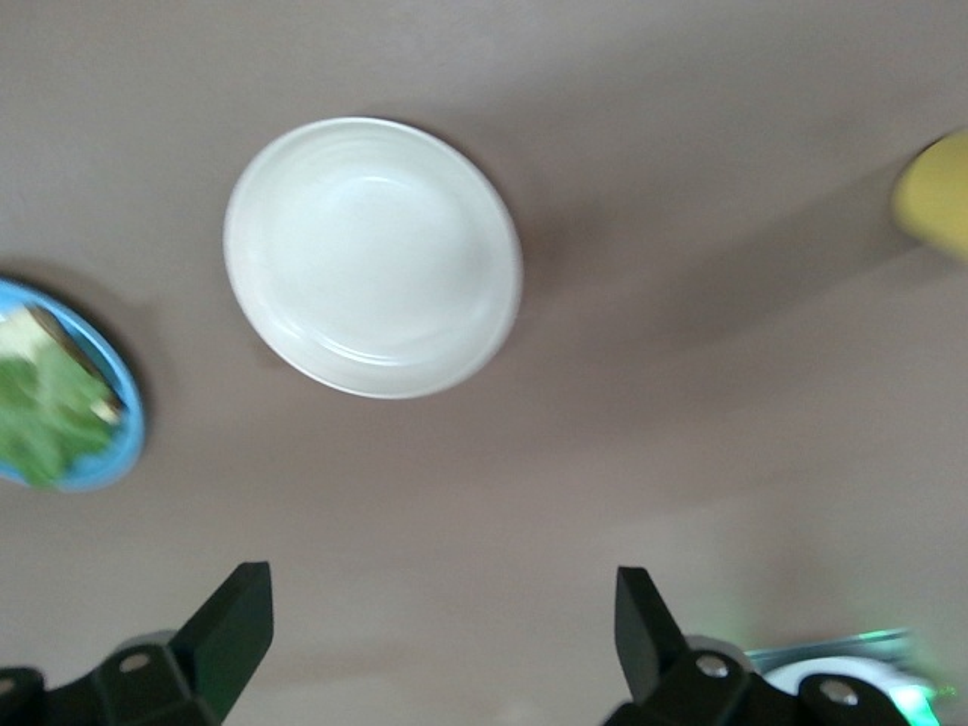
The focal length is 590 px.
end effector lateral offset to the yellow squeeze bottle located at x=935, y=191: Right by 27.3 centimeters
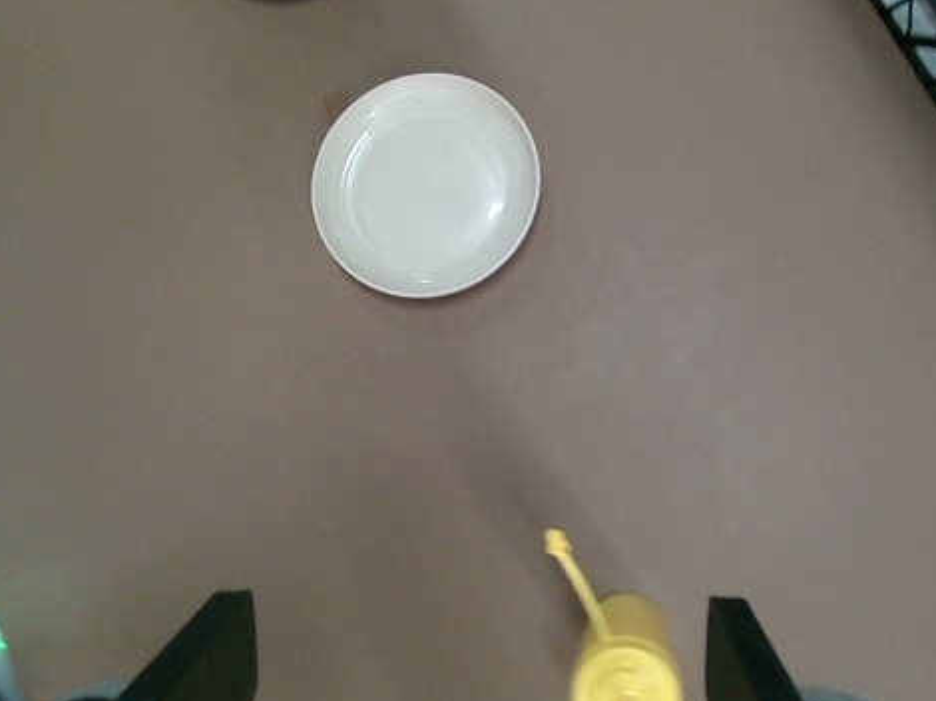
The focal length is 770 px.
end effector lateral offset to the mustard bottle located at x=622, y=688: Right by 6.2 centimeters
